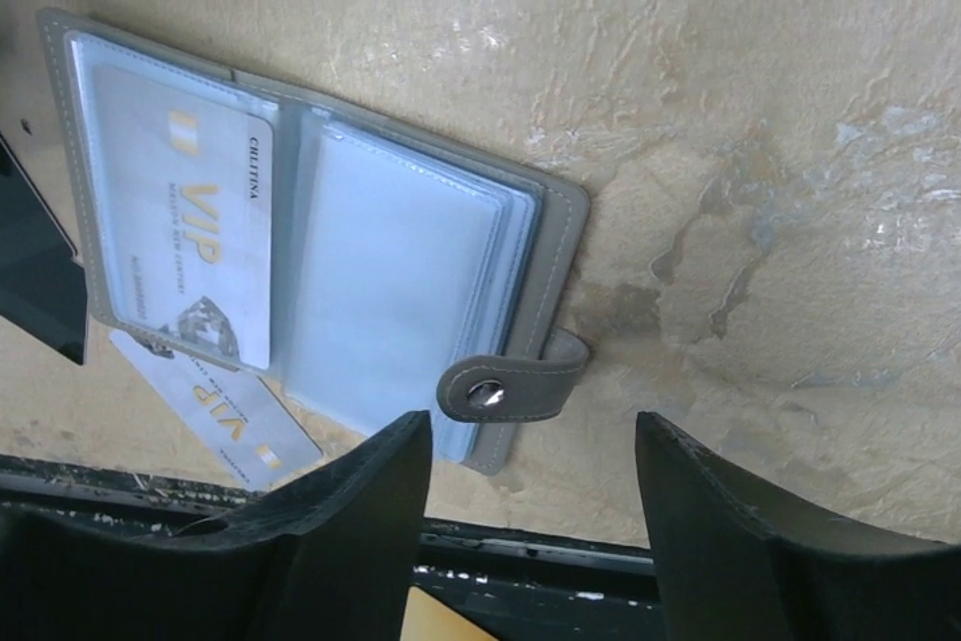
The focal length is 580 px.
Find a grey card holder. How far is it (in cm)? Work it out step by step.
Position in the image: (321, 249)
Edge pixels: (70, 164), (588, 351)
Apparent size = sqrt((588 - 70)^2 + (351 - 164)^2) = 551 px
True size ≈ 17.3 cm
Depth = focal length * true size / apparent size = 580 * 17.3 / 551 = 18.2 cm
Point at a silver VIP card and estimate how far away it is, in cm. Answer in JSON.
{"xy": [180, 145], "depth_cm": 16.3}
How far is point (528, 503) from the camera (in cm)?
20.6
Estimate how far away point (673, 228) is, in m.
0.147
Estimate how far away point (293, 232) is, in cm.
16.6
